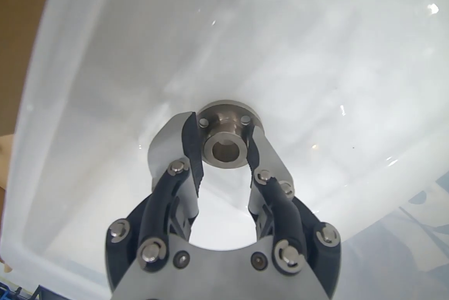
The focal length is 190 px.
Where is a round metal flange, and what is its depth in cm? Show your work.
Location: (223, 120)
Opposite edges: (227, 100), (235, 167)
Size in pixels = sqrt((235 - 227)**2 + (167 - 100)**2) = 67 px
Physical size ~ 5.0 cm
Distance from the camera = focal length * physical size / size in pixels = 190 * 5.0 / 67 = 14.2 cm
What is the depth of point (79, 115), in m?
0.15
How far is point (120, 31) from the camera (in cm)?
11.5
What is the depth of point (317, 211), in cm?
19.0
